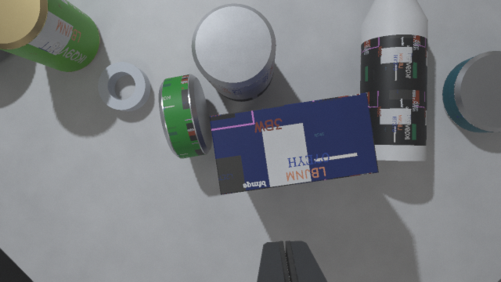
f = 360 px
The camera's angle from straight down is 3 degrees.
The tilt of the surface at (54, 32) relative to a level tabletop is 90 degrees.
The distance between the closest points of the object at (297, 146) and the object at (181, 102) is 2.2cm.
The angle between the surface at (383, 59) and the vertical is 55 degrees.
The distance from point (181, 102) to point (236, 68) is 6.5cm.
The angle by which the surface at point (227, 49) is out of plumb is 90 degrees.
